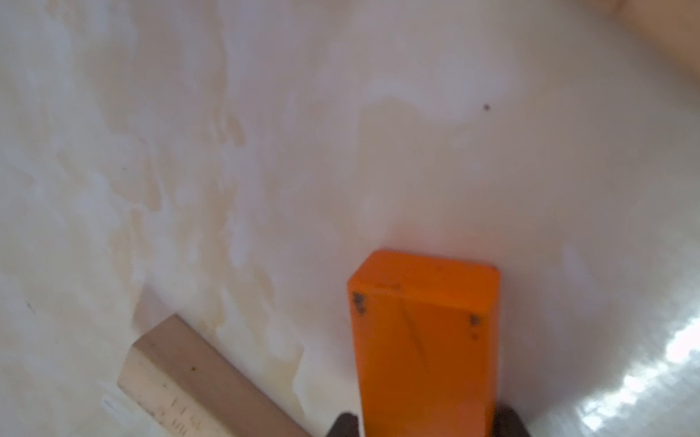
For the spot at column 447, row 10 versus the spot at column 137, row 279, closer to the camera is the spot at column 447, row 10.
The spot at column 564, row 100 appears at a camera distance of 6.0 cm.
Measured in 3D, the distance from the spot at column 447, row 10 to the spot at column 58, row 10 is 9.7 cm.
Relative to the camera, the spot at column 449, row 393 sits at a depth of 7.6 cm.
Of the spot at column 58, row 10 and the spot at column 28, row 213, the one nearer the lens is the spot at column 58, row 10.
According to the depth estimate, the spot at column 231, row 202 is 10.6 cm from the camera.
